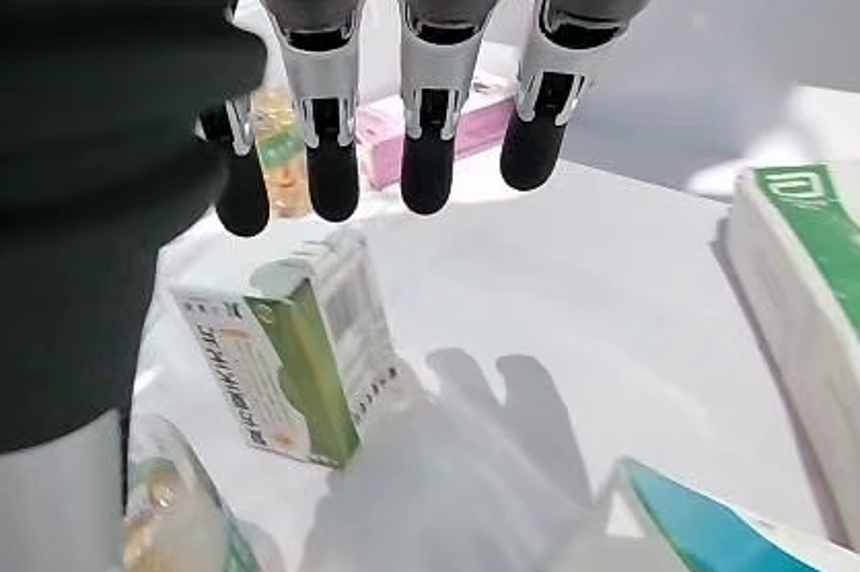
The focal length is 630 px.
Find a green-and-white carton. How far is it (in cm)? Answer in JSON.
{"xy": [282, 307], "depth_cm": 16.8}
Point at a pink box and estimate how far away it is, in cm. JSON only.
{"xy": [488, 112], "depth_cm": 38.1}
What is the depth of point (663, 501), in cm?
13.1
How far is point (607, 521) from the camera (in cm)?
13.0
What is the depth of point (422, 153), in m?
0.154
